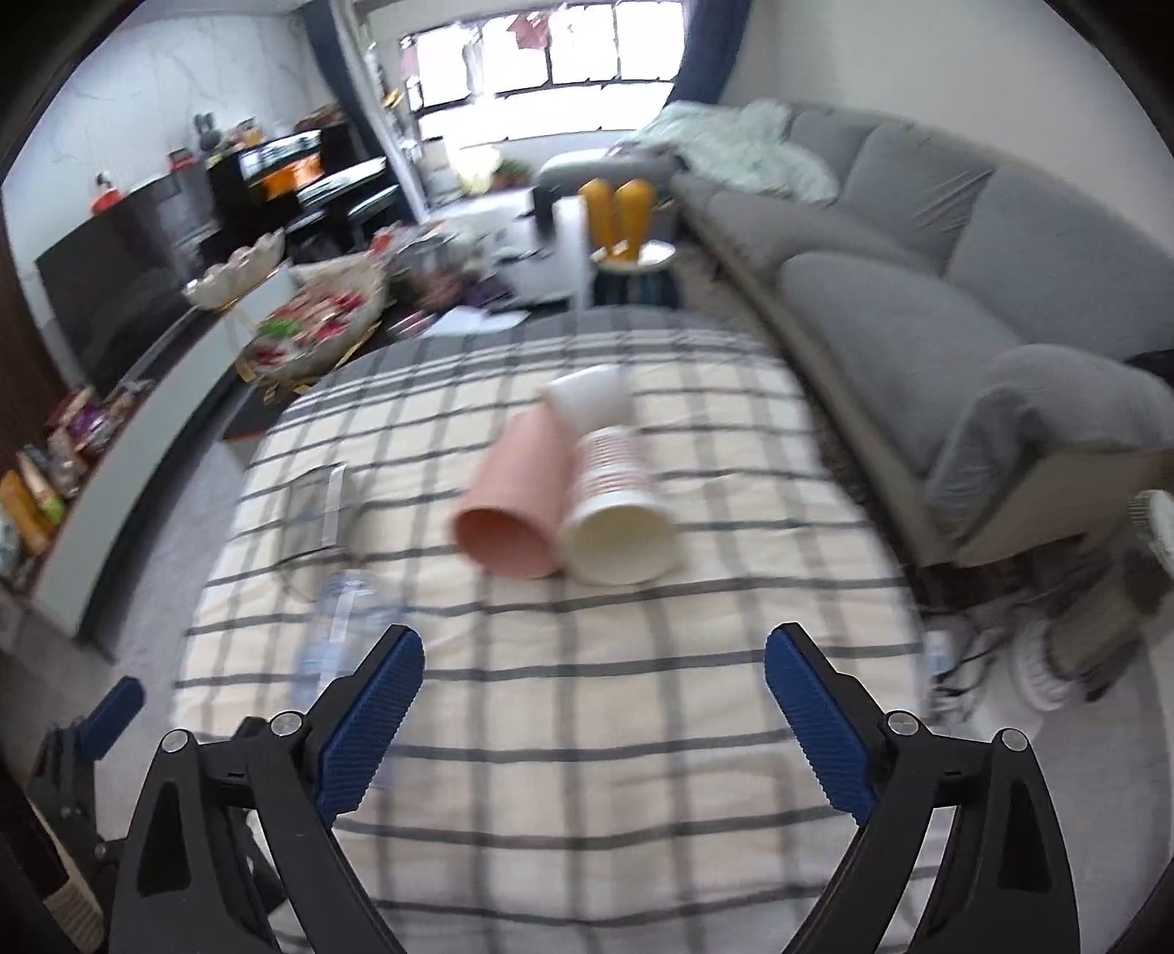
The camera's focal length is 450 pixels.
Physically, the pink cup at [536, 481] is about 11.5 centimeters in length.
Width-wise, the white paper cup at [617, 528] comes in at 5.4 centimeters.
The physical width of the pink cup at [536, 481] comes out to 5.9 centimeters.
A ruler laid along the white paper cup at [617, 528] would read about 10.7 centimeters.
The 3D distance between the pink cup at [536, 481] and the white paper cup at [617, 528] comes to 5.6 centimeters.
